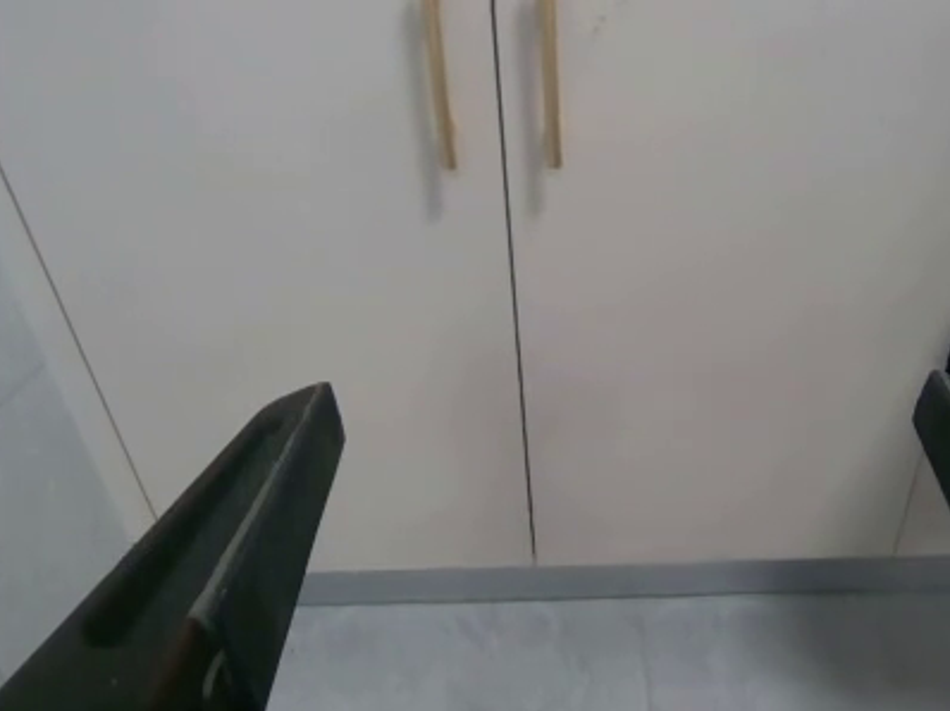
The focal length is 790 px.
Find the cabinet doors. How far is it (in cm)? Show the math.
Position in the image: (495, 215)
Opposite edges: (59, 294), (506, 261)
Apparent size = √((506 - 59)² + (294 - 261)²) = 448 px
Physical size ≈ 40.1 cm
Depth = focal length · physical size / apparent size = 790 · 40.1 / 448 = 70.7 cm
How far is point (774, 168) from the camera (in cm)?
63.4
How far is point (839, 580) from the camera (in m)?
1.006
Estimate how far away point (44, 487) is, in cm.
73.3
